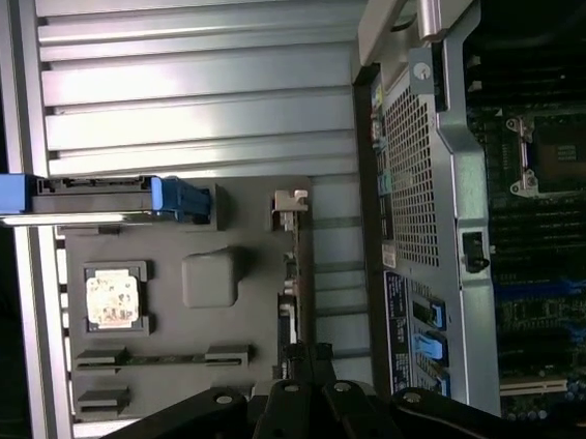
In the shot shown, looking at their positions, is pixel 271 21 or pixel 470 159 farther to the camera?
pixel 271 21

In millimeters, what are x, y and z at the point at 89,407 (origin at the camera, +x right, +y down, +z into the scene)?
(-171, 158, 333)

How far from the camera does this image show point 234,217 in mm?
362

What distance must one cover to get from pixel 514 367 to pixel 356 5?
0.349 metres

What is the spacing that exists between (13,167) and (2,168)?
3.324 ft

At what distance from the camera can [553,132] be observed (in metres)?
0.352

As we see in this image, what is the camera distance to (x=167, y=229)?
0.361 metres

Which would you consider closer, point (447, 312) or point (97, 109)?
point (447, 312)

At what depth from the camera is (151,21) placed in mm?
369

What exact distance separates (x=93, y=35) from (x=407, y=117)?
29.1 centimetres

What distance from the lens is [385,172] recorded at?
32.5 cm

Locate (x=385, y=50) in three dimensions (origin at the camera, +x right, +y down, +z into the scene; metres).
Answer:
(0.066, -0.120, 0.294)

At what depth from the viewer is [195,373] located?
0.358m

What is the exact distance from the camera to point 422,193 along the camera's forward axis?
24.3 cm

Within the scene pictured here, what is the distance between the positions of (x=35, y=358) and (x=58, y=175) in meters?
0.168

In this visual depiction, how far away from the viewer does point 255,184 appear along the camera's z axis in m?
0.363

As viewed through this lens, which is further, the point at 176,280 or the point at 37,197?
the point at 176,280
